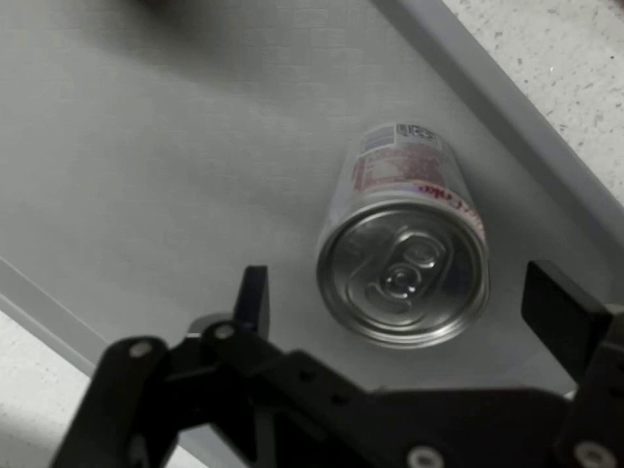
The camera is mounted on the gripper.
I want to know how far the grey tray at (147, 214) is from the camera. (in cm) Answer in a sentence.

The z-distance from the camera to the grey tray at (147, 214) is 26.1 centimetres.

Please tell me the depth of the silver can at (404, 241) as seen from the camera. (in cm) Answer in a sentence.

The camera is separated from the silver can at (404, 241) by 13.9 centimetres.

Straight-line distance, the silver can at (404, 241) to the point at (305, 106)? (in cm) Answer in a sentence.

The straight-line distance between the silver can at (404, 241) and the point at (305, 106) is 10.9 centimetres.

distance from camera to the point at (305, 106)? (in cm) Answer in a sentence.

The camera sees the point at (305, 106) at a depth of 22.4 centimetres.

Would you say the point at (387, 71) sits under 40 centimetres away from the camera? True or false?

True

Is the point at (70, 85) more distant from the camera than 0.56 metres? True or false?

False

